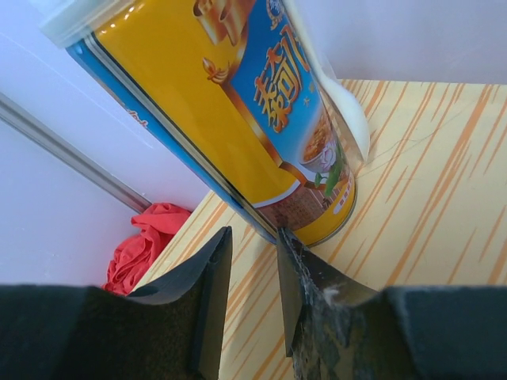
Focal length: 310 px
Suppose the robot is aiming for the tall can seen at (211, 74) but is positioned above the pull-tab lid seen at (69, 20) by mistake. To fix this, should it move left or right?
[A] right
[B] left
[A] right
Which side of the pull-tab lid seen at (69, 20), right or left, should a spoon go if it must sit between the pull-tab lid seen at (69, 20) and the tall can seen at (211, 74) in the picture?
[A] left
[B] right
[B] right
